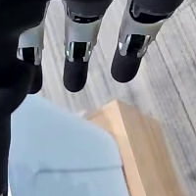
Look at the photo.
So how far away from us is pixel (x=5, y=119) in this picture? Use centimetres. 6.5
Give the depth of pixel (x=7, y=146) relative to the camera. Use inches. 2.8
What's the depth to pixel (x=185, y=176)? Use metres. 0.621
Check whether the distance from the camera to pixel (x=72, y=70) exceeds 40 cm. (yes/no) no
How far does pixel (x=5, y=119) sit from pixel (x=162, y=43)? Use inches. 26.4
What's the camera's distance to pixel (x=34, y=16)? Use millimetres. 61
